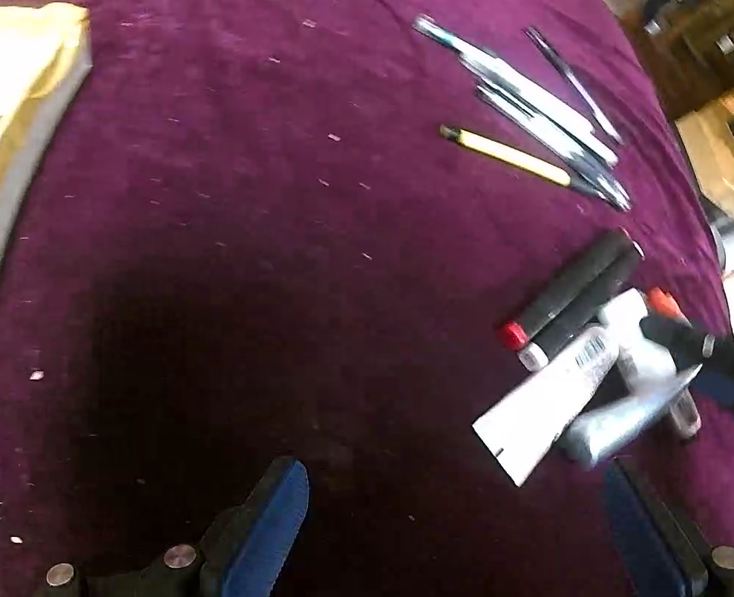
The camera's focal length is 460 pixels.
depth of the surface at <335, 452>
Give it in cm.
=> 17.6
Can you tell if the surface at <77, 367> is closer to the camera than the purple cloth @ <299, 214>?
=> Yes
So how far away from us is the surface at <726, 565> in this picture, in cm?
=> 5.2
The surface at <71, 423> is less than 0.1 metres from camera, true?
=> No
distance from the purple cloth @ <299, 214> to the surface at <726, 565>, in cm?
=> 20.4
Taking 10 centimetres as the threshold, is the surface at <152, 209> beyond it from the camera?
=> Yes
